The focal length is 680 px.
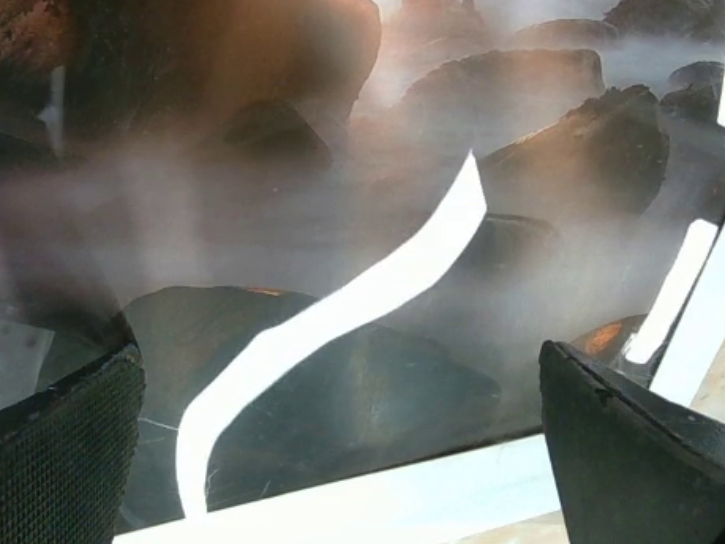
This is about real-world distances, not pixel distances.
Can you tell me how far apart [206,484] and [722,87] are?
0.17 m

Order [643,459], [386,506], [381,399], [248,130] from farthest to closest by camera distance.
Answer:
[386,506], [381,399], [248,130], [643,459]

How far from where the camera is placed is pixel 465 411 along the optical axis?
208mm

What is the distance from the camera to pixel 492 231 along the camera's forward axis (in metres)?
0.17

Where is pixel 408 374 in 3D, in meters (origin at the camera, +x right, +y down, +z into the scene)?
(0.012, 0.028, 0.188)

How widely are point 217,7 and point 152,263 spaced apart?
0.05 meters

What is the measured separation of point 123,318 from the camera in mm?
143

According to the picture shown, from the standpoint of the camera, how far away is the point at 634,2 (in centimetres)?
14.3

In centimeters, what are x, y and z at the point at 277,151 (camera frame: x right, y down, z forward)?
(-1.7, -2.4, 13.3)

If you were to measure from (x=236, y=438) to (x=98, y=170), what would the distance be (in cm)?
8.5

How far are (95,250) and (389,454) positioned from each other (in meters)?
0.12

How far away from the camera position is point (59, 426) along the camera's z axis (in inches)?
4.04

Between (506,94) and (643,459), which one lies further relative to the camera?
(506,94)

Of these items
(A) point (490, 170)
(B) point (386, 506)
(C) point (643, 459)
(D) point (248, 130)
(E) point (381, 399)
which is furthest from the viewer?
(B) point (386, 506)

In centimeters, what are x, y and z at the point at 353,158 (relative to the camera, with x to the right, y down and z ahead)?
(-0.2, -2.3, 14.1)

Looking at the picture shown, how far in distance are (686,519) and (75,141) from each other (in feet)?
0.36

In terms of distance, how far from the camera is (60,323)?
138mm

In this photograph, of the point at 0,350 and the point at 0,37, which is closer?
the point at 0,37

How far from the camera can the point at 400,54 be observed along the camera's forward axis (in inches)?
5.15

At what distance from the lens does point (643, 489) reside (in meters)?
0.10

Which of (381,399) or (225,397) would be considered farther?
(381,399)

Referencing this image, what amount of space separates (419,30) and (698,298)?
0.462ft

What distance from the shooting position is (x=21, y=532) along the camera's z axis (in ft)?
0.30
